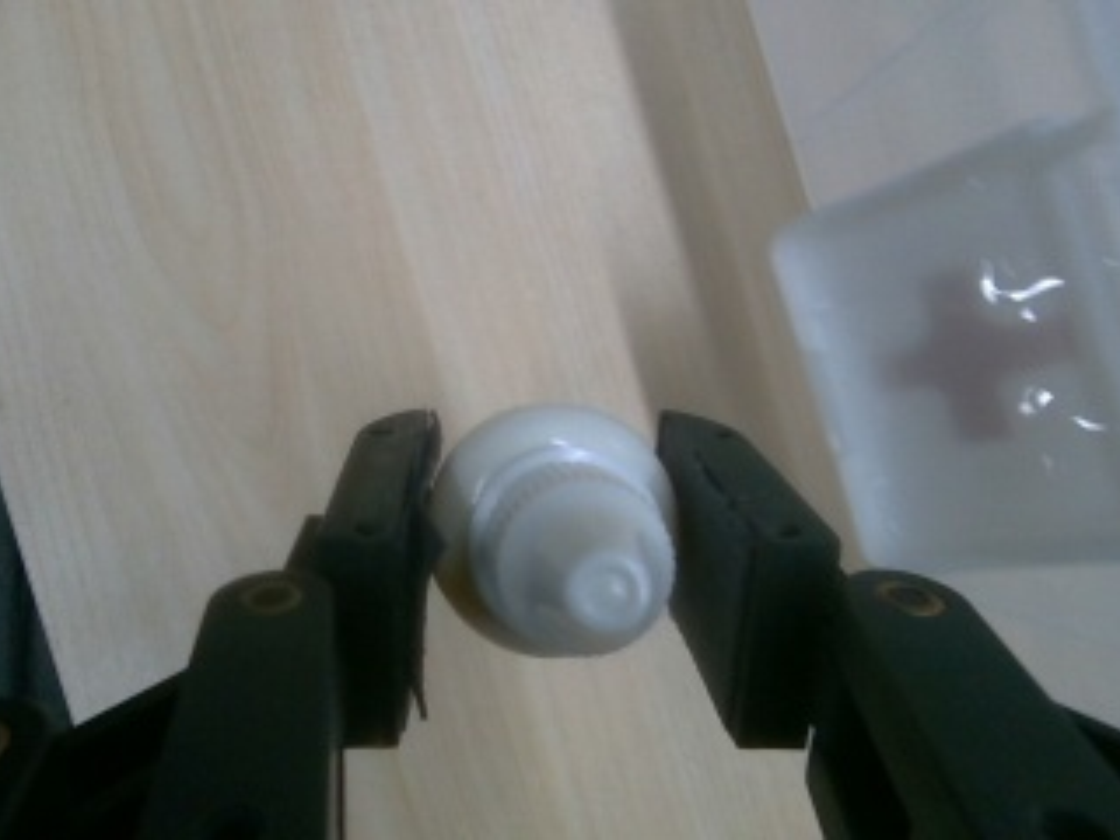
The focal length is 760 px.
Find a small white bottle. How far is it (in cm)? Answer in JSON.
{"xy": [551, 495], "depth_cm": 8.1}
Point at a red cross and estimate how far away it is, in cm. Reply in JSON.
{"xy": [981, 344], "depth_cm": 12.6}
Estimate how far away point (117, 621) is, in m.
0.18
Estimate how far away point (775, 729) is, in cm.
7.9
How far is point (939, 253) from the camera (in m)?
0.13
